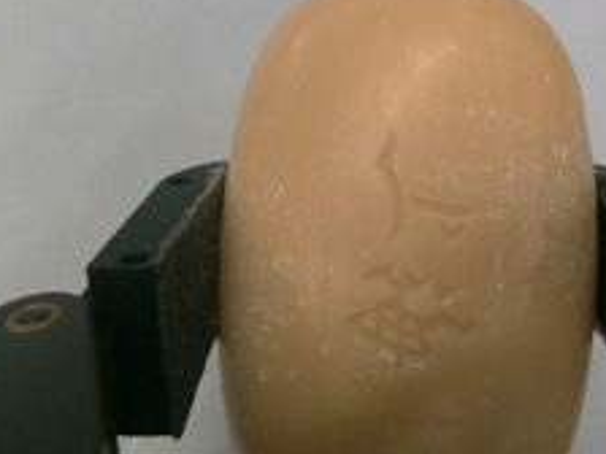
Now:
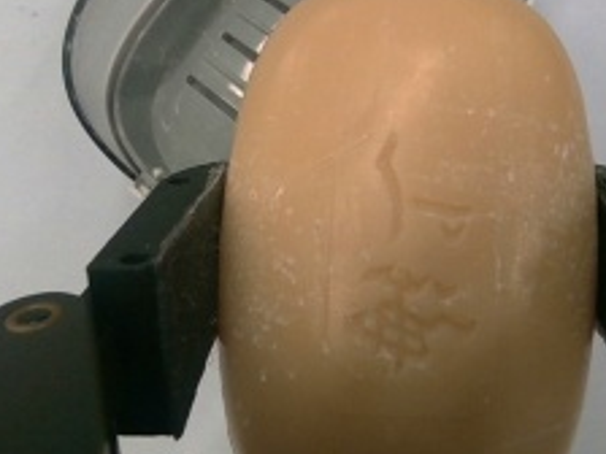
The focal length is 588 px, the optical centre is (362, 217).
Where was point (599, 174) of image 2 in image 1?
on the gripper
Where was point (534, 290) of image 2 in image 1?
moved
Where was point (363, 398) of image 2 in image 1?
moved
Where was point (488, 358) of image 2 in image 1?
moved
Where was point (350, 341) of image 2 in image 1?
moved
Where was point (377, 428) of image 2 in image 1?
moved
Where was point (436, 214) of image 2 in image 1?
moved
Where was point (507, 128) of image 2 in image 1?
moved
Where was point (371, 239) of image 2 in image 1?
moved
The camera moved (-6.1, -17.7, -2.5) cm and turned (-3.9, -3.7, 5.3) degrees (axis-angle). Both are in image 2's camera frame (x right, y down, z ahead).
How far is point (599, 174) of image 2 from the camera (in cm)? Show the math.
In image 1: it moves with the camera, so can't triangulate
Depth ≈ 10.4 cm
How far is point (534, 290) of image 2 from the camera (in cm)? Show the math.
In image 1: it moved, so can't triangulate
Depth ≈ 8.4 cm
